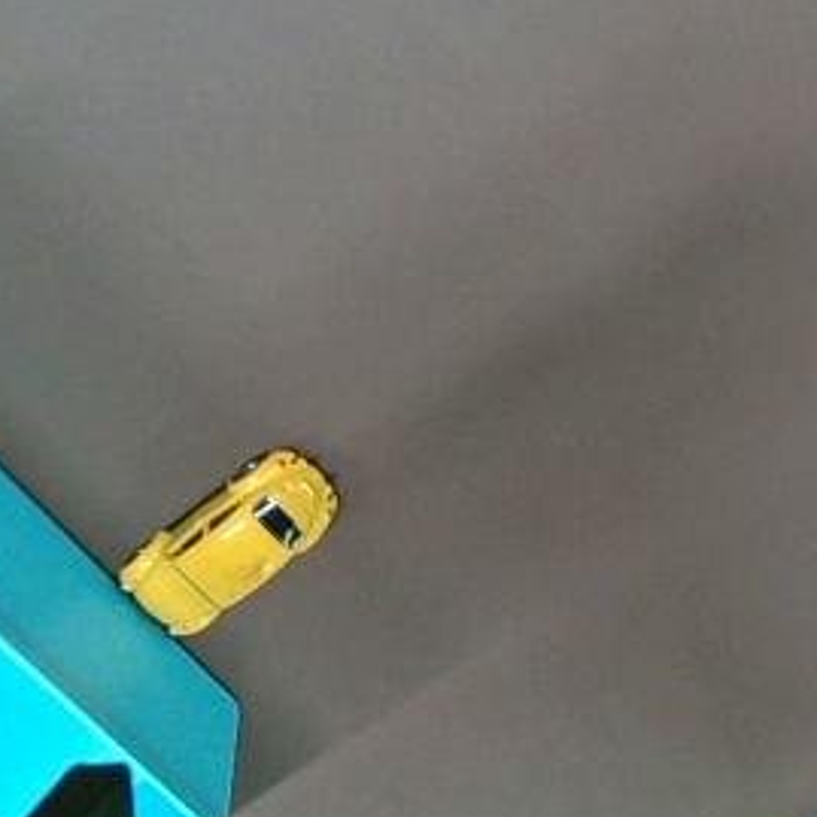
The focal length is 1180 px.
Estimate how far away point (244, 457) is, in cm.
55.1
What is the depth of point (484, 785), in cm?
62.4
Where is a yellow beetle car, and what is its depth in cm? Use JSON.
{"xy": [277, 508], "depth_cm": 53.0}
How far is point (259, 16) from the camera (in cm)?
48.6
